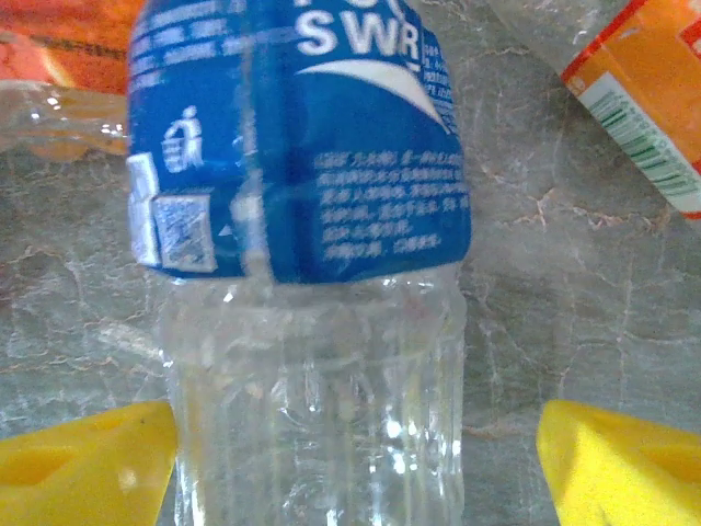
Distance from the orange-labelled bottle at pixel <647, 100> to the blue-labelled bottle at pixel <307, 220>? Give it in inches. Answer in a sentence.
Answer:
It comes to 2.6 inches.
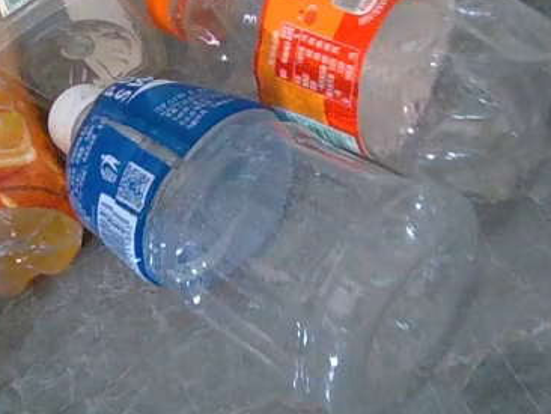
Distance from point <428, 262> to point <173, 282>? Give it in inches. Answer in a sentence.
Answer:
It comes to 2.7 inches.
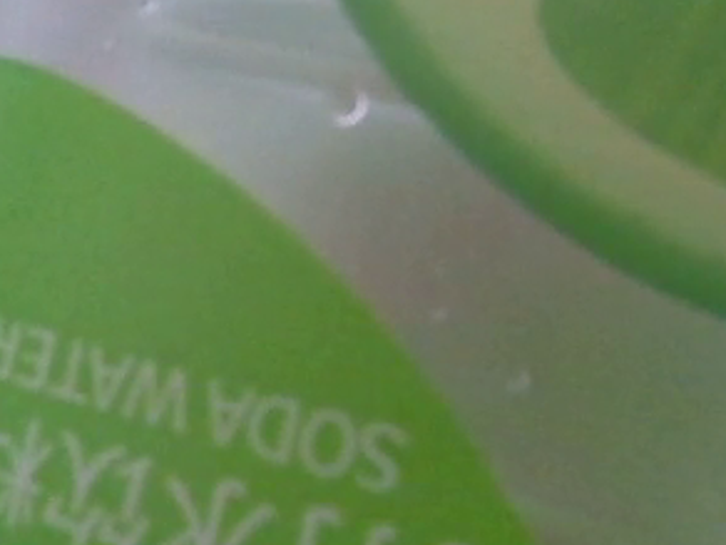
Distance from the green lime-label bottle at pixel <476, 210> to point <684, 496>? Give it in inches. Answer in a sentence.
Answer:
It comes to 0.8 inches.
